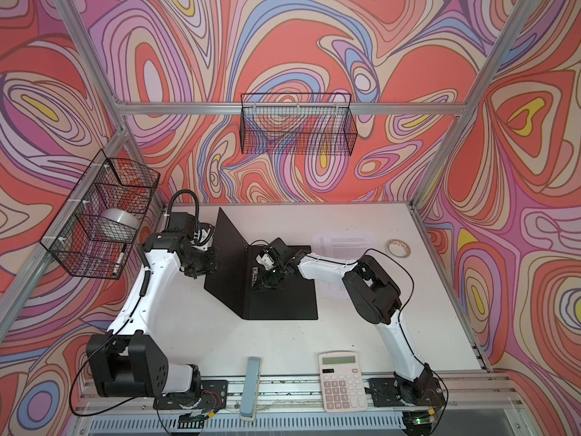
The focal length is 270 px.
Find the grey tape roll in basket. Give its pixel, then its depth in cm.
(115, 222), 70.6 cm
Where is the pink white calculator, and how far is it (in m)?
(344, 389), 0.738 m
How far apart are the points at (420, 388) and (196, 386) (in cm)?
54.1
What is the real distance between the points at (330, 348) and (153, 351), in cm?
57.5
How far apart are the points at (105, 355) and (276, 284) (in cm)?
53.5
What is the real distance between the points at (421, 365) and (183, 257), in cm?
62.0
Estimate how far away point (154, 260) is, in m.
0.524
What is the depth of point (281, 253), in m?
0.814
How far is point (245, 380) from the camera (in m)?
0.724
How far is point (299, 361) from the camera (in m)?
0.800
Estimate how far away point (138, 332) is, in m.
0.420
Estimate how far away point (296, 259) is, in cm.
76.3
